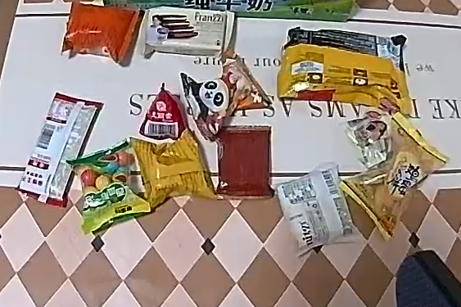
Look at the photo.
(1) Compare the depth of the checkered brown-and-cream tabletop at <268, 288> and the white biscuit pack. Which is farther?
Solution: The white biscuit pack
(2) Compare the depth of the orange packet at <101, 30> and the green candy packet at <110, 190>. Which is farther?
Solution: The orange packet
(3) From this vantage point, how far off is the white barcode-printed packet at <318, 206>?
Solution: 0.396m
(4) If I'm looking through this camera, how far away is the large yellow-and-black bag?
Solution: 0.440m
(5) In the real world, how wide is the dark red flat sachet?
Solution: 0.046m
